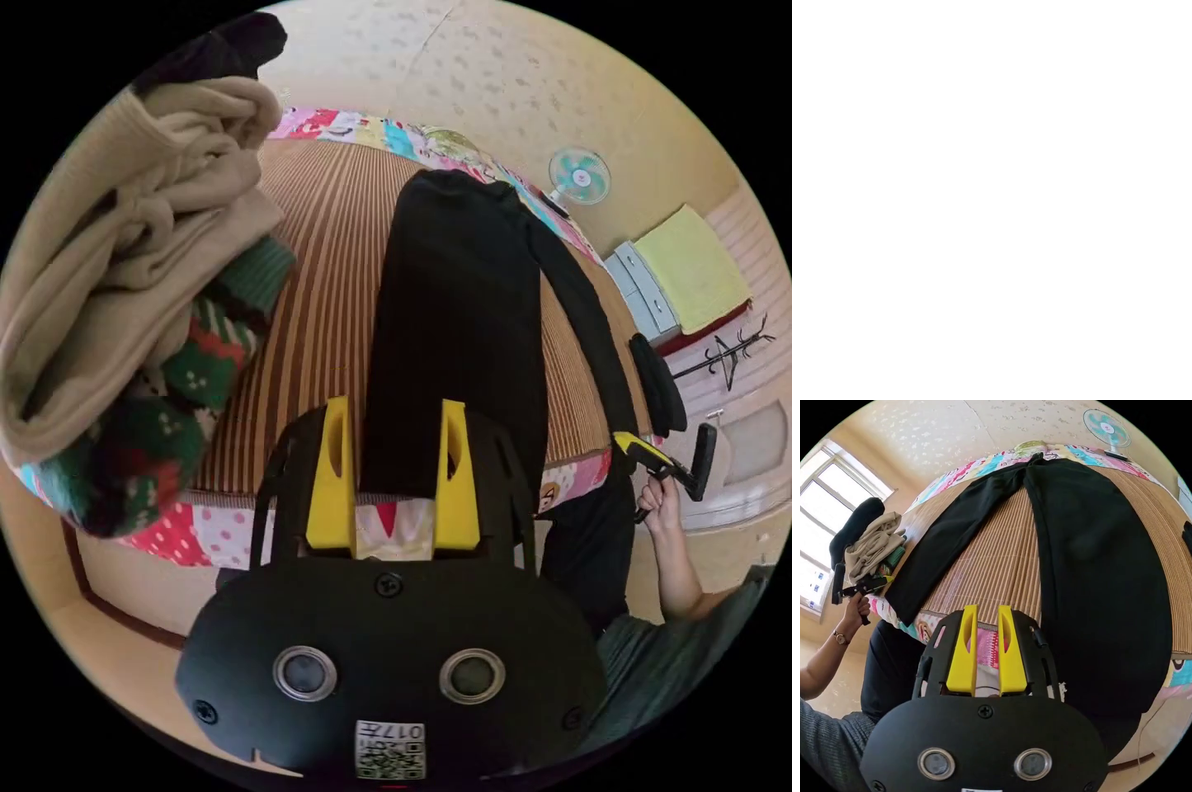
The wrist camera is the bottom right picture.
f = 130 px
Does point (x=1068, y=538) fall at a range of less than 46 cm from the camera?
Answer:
yep
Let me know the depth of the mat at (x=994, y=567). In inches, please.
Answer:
about 10.1 in
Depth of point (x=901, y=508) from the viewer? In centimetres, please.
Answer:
about 123.1 cm
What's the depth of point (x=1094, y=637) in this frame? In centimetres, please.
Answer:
about 14.6 cm
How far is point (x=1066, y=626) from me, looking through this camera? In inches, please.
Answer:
about 6.5 in
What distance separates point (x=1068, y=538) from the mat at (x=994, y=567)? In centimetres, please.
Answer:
about 15.6 cm
